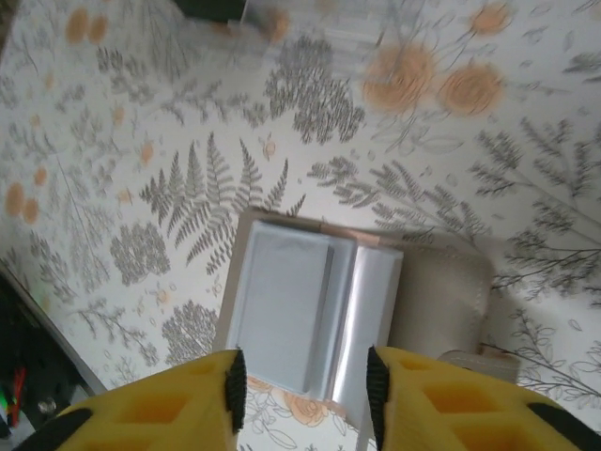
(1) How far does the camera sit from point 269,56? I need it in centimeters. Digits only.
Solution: 25.8
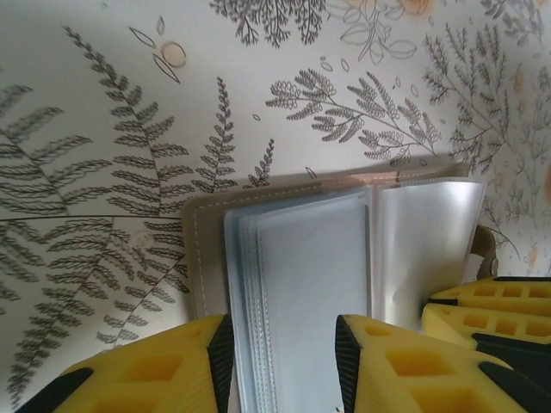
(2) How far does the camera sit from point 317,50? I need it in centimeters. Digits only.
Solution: 13.2
